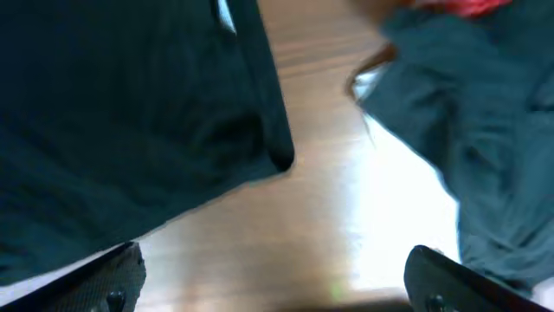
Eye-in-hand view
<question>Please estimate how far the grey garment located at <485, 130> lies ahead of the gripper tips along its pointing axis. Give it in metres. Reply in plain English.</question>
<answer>Projected onto the approach axis, the distance from the fingertips to the grey garment located at <485, 130> comes to 0.146 m.</answer>
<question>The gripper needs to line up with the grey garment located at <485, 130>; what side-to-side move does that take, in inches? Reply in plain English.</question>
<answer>I need to move sideways to line up with the grey garment located at <485, 130>, and the move is 6.8 in to the right.</answer>
